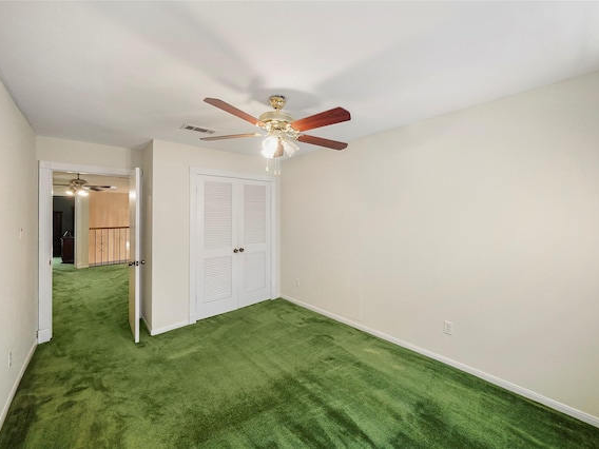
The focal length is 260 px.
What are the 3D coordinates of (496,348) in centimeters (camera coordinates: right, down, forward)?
(174, 109, 227)

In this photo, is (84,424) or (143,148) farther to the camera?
(143,148)

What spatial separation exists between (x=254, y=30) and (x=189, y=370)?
283 cm

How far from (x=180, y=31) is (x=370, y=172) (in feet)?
7.80

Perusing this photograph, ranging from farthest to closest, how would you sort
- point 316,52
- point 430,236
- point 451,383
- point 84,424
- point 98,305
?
point 98,305 > point 430,236 > point 451,383 > point 84,424 > point 316,52

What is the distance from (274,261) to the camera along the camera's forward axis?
15.3 ft

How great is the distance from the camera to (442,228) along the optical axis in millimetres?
2614

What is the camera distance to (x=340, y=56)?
1.65m

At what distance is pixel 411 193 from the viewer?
284 cm

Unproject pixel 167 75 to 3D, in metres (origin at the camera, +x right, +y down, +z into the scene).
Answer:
(-0.92, -1.04, 1.88)

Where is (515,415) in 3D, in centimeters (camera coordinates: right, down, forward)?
(161, 143, 192)

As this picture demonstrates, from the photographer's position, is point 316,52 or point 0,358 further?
point 0,358

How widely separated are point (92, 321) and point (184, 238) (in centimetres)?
174

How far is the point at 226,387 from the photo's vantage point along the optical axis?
2.32 meters

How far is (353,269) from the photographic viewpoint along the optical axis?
3492 millimetres

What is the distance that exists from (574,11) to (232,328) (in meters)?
3.99

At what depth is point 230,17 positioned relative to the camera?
1.34m

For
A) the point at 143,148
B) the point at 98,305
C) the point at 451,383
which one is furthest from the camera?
the point at 98,305

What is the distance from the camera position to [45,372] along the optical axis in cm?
258

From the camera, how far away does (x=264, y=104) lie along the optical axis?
2317 mm

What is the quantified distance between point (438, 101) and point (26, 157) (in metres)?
4.03

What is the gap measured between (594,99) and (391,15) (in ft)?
5.58

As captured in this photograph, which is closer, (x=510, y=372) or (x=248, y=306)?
(x=510, y=372)
